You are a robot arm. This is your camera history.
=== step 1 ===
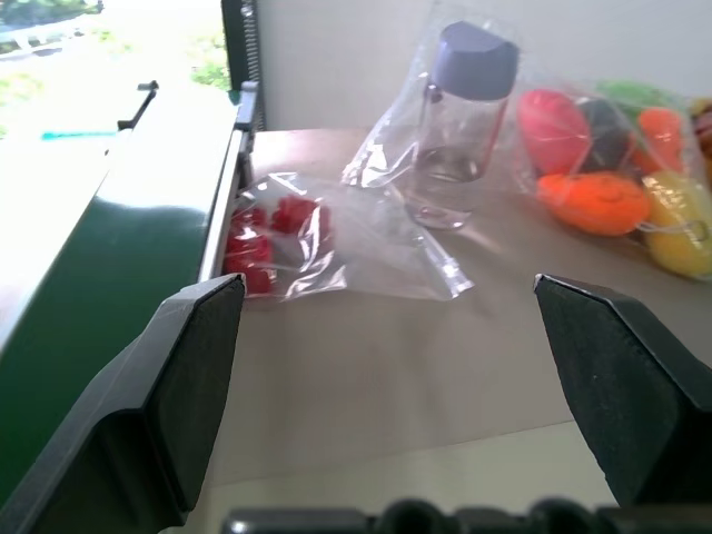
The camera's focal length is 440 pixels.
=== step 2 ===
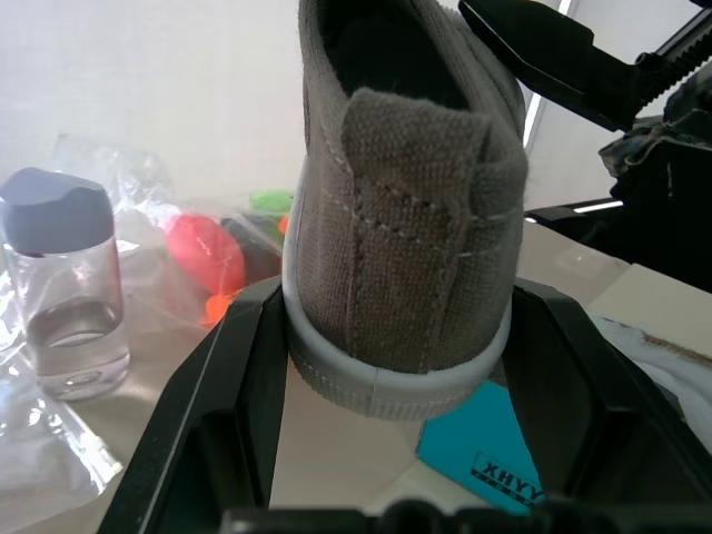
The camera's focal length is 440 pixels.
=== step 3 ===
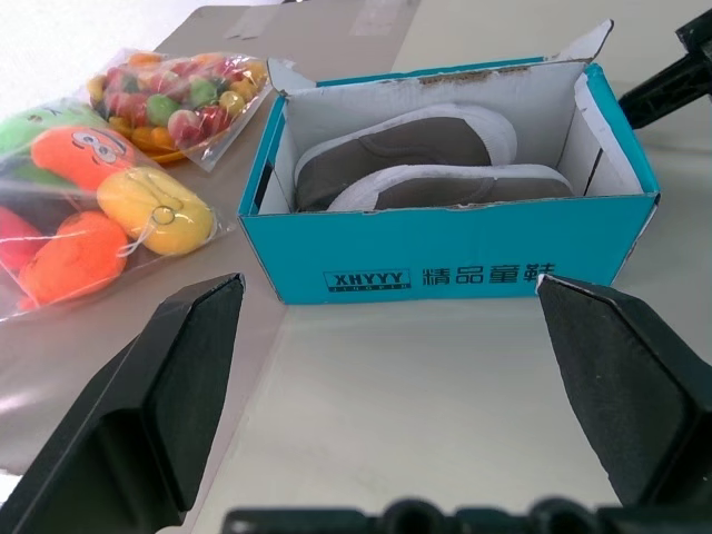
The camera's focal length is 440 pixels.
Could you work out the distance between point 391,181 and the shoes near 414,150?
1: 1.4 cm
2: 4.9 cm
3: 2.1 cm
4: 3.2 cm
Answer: 2
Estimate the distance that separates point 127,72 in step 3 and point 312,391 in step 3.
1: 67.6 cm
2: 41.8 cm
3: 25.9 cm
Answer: 2
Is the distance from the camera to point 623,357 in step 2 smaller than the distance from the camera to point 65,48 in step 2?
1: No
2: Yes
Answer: 2
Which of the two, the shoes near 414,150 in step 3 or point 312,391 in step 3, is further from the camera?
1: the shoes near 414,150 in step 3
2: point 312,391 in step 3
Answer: 1
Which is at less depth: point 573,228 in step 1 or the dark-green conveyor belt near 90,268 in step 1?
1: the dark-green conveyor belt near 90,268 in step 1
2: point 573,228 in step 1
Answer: 1
